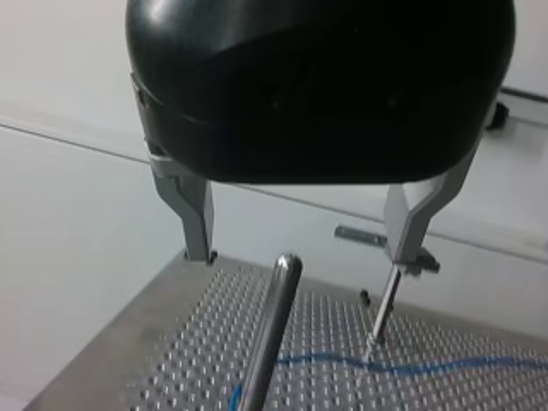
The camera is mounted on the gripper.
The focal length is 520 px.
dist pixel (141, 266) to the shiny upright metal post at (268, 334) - 1.06 m.
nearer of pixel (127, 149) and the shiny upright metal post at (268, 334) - The shiny upright metal post at (268, 334).
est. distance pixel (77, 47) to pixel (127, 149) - 0.37 m.
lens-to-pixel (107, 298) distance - 1.25 m.
